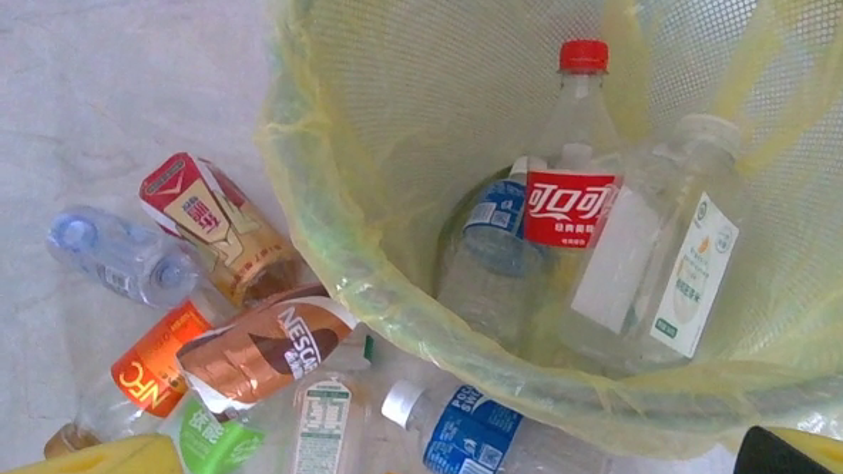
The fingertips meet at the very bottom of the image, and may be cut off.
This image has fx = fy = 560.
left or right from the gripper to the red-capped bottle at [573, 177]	Right.
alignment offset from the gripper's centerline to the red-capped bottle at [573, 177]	73 mm right, 38 mm down.
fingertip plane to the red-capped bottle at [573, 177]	258 mm.
